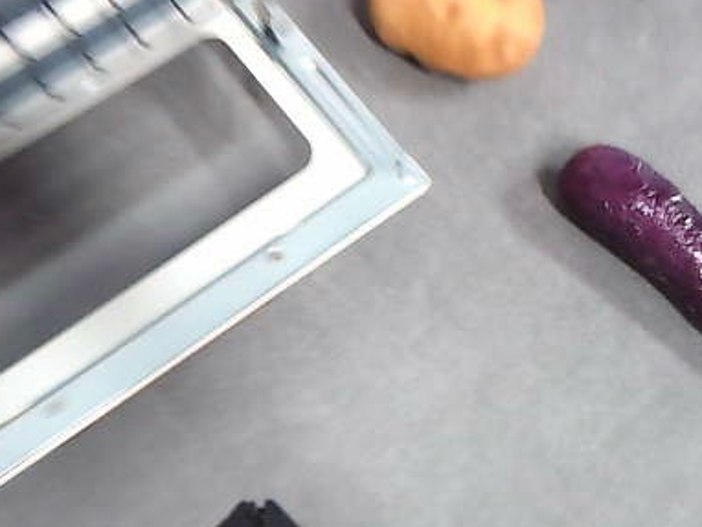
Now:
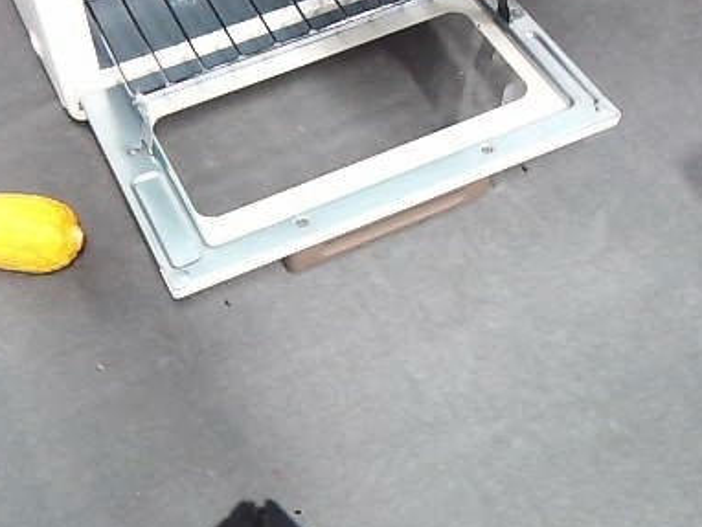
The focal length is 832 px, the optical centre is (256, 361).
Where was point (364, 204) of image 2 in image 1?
[132, 365]
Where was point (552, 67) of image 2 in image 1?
[339, 114]
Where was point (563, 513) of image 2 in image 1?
out of view
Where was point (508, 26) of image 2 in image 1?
[278, 55]
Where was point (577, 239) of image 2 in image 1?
[396, 322]
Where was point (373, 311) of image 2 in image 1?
[170, 467]
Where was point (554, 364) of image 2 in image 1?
[388, 496]
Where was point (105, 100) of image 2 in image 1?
out of view
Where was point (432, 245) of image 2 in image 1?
[228, 360]
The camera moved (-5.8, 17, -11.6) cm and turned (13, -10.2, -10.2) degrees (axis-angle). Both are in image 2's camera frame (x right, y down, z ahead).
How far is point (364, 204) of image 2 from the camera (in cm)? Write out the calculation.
Same point in image 1: (132, 365)
Lens distortion: small
Without the rotation = (132, 365) rotated by (-13, 10.2, 10.2) degrees = (264, 546)
Disparity in y = 546 - 204 = 342 px
Pixels from centre = 546 - 361 = 185 px
Depth = (focal length × move down - pixels from centre × move ahead) / disparity = (832 × 17 - 185 × (-11.6)) / 342 = (14144 - (-2146)) / 342 = 16290 / 342 = 47.6 cm
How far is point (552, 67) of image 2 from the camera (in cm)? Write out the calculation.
Same point in image 1: (339, 114)
Lens distortion: small
Without the rotation = (339, 114) rotated by (-13, 10.2, 10.2) degrees = (513, 335)
Disparity in y = 335 - 67 = 268 px
Pixels from centre = 335 - 361 = -26 px
Depth = (focal length × move down - pixels from centre × move ahead) / disparity = (832 × 17 - (-26) × (-11.6)) / 268 = (14144 - 301.6) / 268 = 13842.4 / 268 = 51.7 cm
